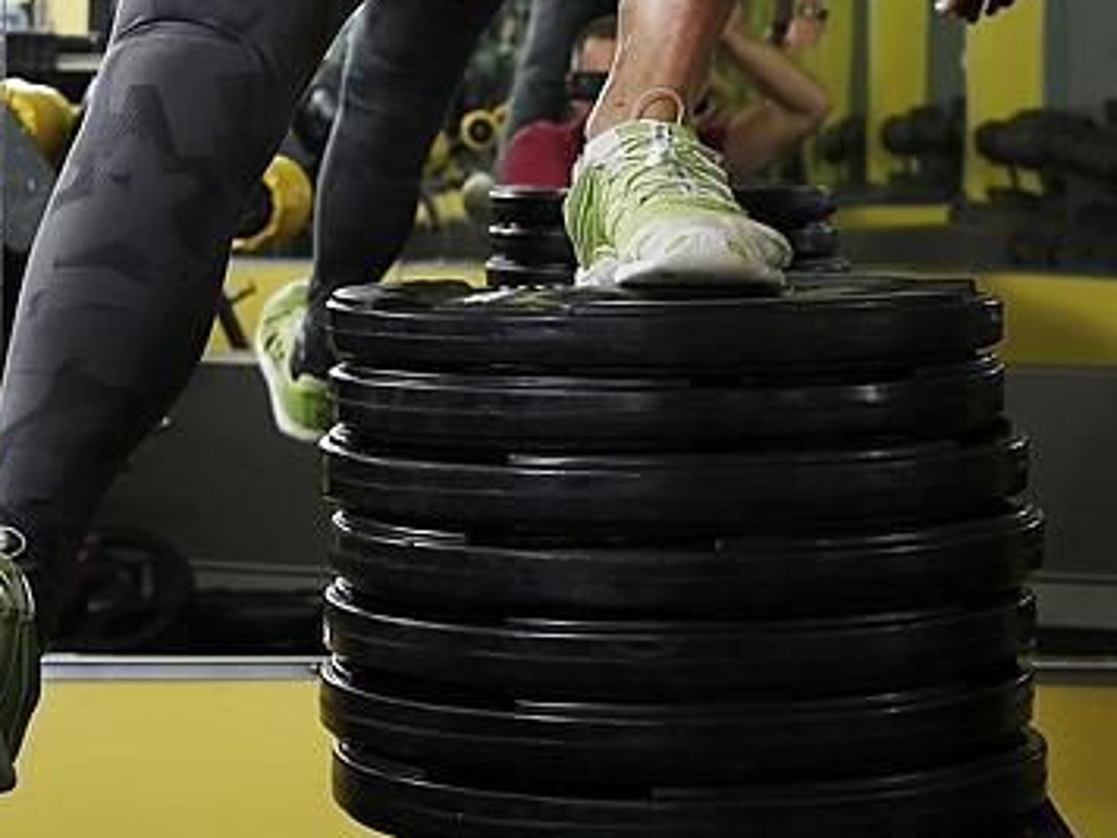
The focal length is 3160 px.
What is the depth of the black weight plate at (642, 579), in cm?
167.6
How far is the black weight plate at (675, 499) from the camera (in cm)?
167.5
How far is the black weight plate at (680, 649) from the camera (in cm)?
166.8
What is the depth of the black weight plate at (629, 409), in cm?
168.4
